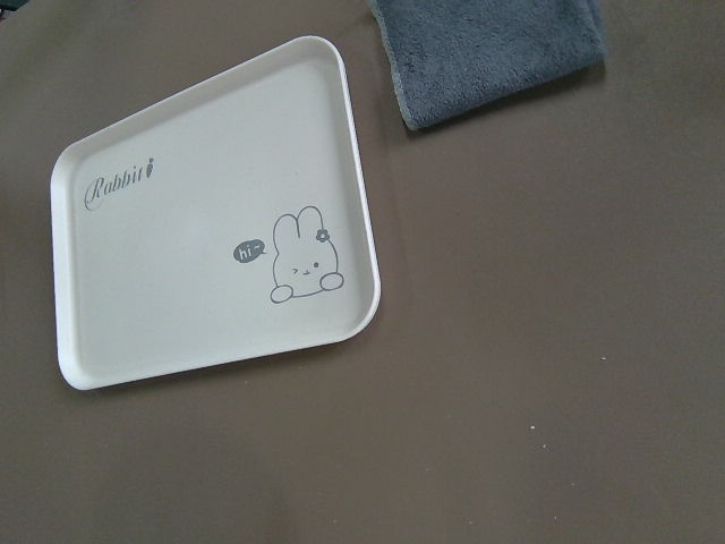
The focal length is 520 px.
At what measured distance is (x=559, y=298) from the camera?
29.8cm

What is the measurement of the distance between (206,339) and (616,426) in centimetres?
28.4

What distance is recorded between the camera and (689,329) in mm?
269

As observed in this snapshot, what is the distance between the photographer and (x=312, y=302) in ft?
1.197

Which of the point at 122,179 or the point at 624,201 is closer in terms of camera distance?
the point at 624,201

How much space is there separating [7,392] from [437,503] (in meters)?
0.429

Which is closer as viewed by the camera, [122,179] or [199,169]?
[199,169]

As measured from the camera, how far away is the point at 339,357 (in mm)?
352

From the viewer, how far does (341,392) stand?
34.9cm

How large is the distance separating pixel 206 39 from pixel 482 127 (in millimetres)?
255

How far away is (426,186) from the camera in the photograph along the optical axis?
339mm

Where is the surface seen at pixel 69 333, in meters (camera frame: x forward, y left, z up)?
(0.461, 0.259, -0.056)

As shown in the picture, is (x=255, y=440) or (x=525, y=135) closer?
(x=525, y=135)

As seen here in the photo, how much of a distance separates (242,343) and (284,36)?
236 mm

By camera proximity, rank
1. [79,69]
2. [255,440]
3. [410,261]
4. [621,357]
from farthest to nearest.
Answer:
[79,69]
[255,440]
[410,261]
[621,357]

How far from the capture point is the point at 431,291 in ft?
1.083

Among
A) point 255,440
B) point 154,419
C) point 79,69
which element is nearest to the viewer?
point 255,440

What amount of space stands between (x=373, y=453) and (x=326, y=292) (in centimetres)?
11.0

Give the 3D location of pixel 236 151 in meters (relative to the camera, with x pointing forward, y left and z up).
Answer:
(0.409, 0.100, 0.093)

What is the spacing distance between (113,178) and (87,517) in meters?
0.290

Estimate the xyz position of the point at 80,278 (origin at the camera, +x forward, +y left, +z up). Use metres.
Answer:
(0.471, 0.255, -0.007)

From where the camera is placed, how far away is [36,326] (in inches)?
19.38

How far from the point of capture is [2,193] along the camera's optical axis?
0.539 metres
